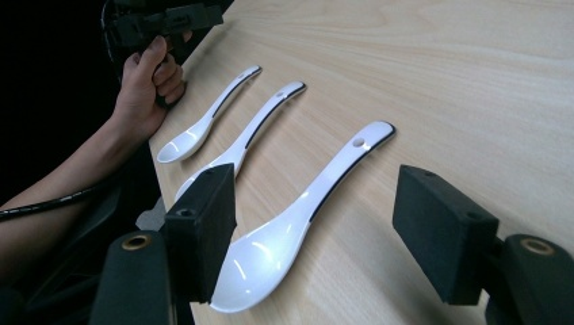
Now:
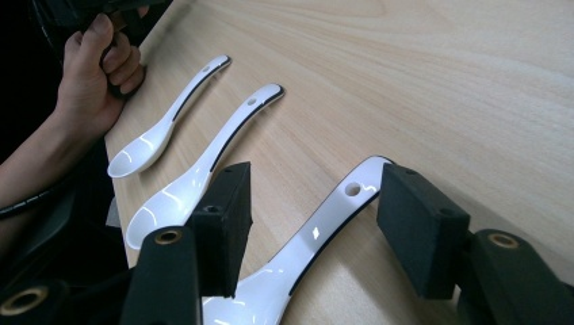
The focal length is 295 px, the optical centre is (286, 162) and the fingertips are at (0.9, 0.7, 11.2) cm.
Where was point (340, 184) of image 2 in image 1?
[348, 142]
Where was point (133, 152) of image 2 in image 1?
[179, 143]
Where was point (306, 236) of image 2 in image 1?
[320, 182]
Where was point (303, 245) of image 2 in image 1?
[318, 189]
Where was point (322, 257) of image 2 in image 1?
[334, 199]
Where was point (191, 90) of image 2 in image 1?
[228, 92]
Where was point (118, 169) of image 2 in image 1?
[165, 157]
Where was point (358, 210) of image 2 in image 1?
[361, 156]
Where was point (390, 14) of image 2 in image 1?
[390, 23]
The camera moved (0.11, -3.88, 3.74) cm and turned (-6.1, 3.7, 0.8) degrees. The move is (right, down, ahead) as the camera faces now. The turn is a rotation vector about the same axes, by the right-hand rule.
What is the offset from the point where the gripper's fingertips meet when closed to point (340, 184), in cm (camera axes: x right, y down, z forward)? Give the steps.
Same point in image 1: (348, 142)
Lens distortion: small
Corrected for the turn = (348, 142) rotated by (6.1, -3.7, -0.8) degrees = (329, 110)
Parallax in y = 110 - 184 = -74 px
Pixels from centre = 110 - 162 = -52 px
Depth = (focal length × move down - pixels from centre × move ahead) / parallax = (295 × (-3.88) - (-52) × 3.74) / (-74) = (-1144.6 - (-194.48)) / (-74) = -950.12 / (-74) = 12.8 cm
Right of the camera = (x - centre x) × depth / focal length = (340 - 286) × 12.8 / 295 = 2.3 cm
Down from the camera = (y - centre y) × depth / focal length = (184 - 162) × 12.8 / 295 = 1.0 cm
Offset = (right, down, depth) - fingertips = (2.3, 1.0, 12.8) - (0.9, 0.7, 11.2) = (1.4, 0.3, 1.6) cm
Would closing now pinch that exact spot? maybe
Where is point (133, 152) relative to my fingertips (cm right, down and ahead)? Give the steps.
Same point in image 1: (179, 143)
Lens distortion: small
Corrected for the turn = (179, 143) rotated by (6.1, -3.7, -0.8) degrees = (155, 112)
Parallax in y = 112 - 152 = -40 px
Pixels from centre = 112 - 162 = -50 px
Depth = (focal length × move down - pixels from centre × move ahead) / parallax = (295 × (-3.88) - (-50) × 3.74) / (-40) = (-1144.6 - (-187)) / (-40) = -957.6 / (-40) = 23.9 cm
Right of the camera = (x - centre x) × depth / focal length = (133 - 286) × 23.9 / 295 = -12.4 cm
Down from the camera = (y - centre y) × depth / focal length = (152 - 162) × 23.9 / 295 = -0.8 cm
Offset = (right, down, depth) - fingertips = (-12.4, -0.8, 23.9) - (0.9, 0.7, 11.2) = (-13.3, -1.5, 12.7) cm
Would closing now pinch that exact spot? no
